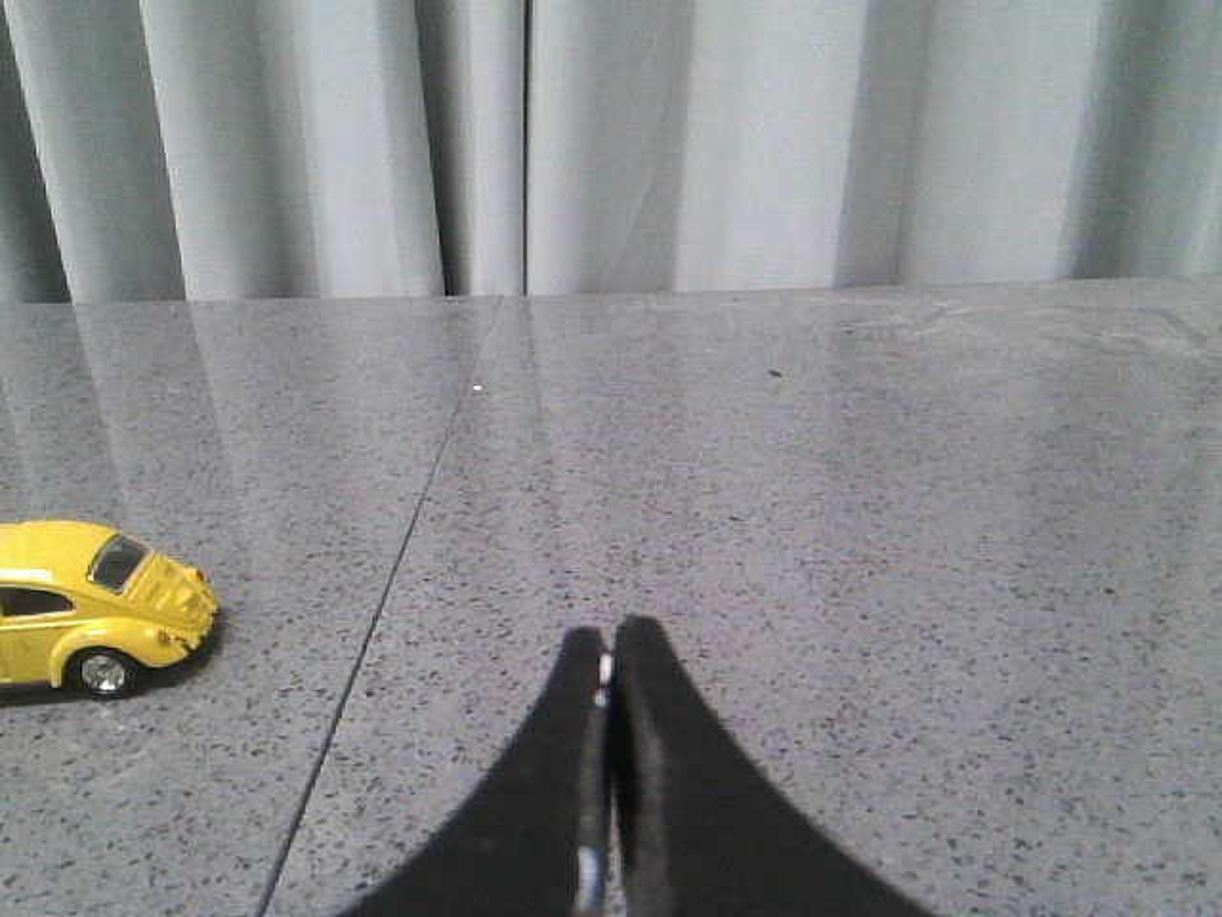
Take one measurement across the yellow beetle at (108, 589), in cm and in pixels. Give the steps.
True size ≈ 4.8 cm
Edges: (108, 528), (108, 696)
Size in the image = 696 − 528 = 168 px
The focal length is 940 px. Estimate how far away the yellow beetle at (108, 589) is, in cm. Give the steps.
Depth = focal length × true size / size in the image = 940 × 4.8 / 168 = 26.9 cm
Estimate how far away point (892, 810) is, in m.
0.221
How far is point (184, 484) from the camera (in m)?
0.396
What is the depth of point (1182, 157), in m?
0.668
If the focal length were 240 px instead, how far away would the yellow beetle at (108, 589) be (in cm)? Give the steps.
Depth = focal length × true size / size in the image = 240 × 4.8 / 168 = 6.9 cm
